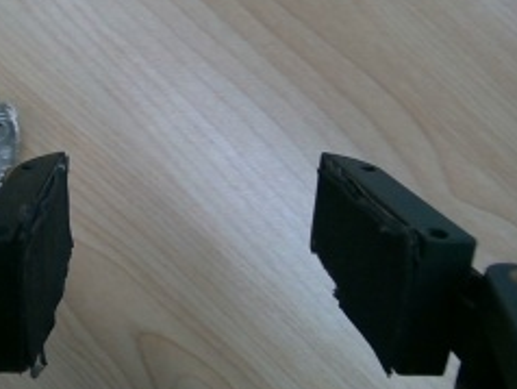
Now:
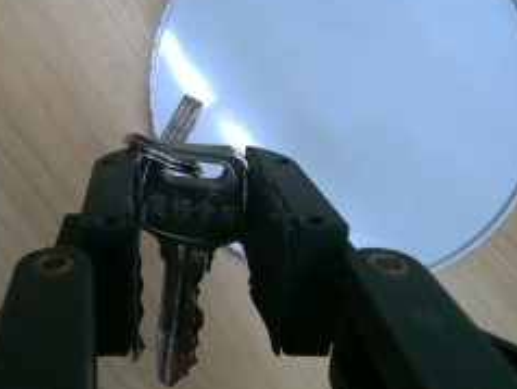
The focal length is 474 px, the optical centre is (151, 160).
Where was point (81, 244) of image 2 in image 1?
on the gripper
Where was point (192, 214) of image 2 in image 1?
moved
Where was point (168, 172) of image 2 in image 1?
moved
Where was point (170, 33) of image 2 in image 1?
out of view
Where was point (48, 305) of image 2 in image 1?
on the gripper
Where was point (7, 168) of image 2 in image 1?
out of view
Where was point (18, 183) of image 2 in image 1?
out of view
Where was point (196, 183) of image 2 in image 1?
moved
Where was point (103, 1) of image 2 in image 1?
out of view
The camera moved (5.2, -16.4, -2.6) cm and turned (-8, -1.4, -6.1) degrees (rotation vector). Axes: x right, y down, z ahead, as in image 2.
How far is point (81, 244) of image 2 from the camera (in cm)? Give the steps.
Same point in image 1: it moves with the camera, so can't triangulate
Depth ~ 7.6 cm
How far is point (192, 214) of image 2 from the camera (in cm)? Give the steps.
Same point in image 1: it moved, so can't triangulate
Depth ~ 9.7 cm
